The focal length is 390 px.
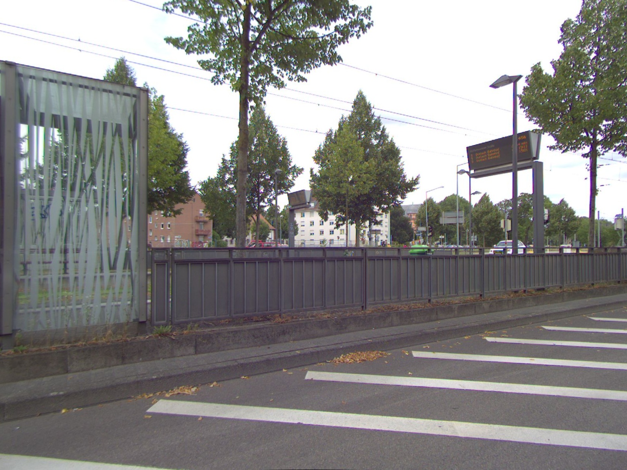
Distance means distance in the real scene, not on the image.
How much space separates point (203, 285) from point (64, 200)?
1.69 meters

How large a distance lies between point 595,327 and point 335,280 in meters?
4.52

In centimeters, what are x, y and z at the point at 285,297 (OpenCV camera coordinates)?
(-39, 82, 529)

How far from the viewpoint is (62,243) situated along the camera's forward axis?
393cm

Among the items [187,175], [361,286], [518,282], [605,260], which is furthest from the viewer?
[187,175]

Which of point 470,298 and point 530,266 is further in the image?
point 530,266

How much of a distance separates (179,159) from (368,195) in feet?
59.9

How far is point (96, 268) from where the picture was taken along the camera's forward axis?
13.4ft

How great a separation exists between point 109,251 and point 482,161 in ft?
28.6

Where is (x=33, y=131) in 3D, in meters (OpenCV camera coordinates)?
(-2.78, -0.99, 3.83)

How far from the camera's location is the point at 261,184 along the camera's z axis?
98.0 feet

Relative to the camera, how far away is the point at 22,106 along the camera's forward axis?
12.7ft

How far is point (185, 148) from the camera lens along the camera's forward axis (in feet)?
83.9

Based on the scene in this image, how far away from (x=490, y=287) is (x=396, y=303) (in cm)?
241

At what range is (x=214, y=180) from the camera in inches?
1156

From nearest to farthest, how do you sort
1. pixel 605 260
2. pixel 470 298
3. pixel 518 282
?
pixel 470 298, pixel 518 282, pixel 605 260

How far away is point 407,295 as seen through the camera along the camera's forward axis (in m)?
6.37

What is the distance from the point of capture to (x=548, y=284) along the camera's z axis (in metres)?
8.92

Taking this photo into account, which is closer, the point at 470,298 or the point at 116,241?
the point at 116,241

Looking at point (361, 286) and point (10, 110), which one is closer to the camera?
point (10, 110)

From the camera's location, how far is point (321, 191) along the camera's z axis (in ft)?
109

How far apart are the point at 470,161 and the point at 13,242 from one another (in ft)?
31.3

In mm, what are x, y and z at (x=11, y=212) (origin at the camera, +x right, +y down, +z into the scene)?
(-2971, -214, 3788)
